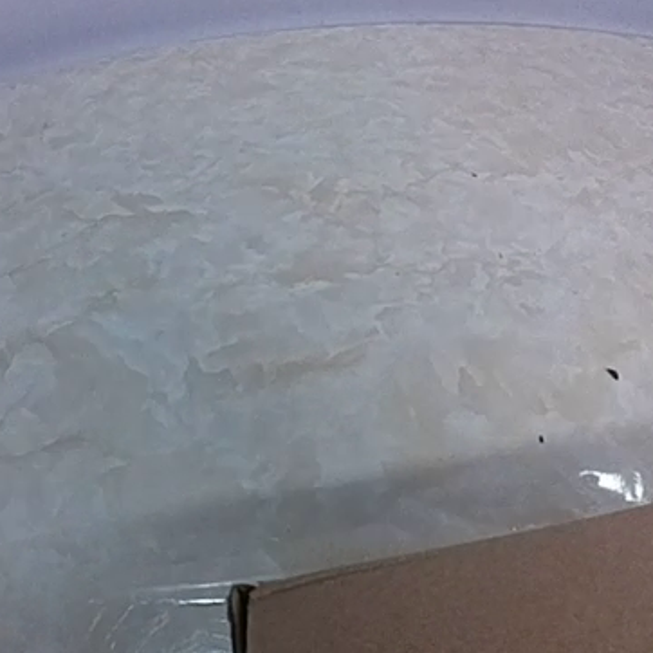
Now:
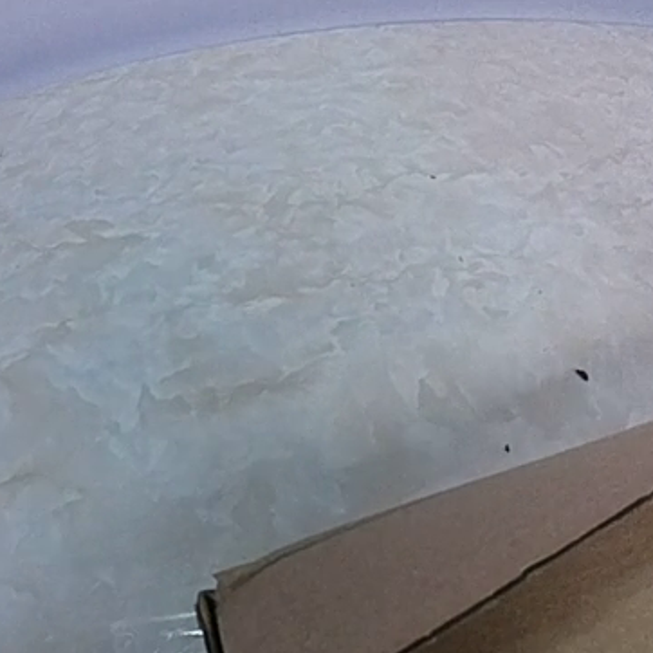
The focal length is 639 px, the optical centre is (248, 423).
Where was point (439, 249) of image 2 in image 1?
[480, 245]
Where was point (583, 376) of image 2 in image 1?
[614, 375]
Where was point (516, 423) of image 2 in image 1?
[551, 416]
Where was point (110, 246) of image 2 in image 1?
[158, 220]
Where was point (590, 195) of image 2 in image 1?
[624, 203]
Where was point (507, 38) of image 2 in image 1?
[547, 45]
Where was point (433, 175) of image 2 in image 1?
[475, 174]
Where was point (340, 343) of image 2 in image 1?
[384, 328]
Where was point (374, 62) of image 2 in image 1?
[417, 59]
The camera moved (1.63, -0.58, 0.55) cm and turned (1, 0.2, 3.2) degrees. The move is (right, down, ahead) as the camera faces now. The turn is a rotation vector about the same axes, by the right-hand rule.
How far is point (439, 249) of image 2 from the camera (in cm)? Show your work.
Match in image 1: (480, 245)
Lens distortion: too large to triangulate
Depth by eye ~ 28.4 cm
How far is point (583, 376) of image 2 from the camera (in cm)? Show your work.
Match in image 1: (614, 375)
Lens distortion: too large to triangulate
Depth by eye ~ 23.9 cm
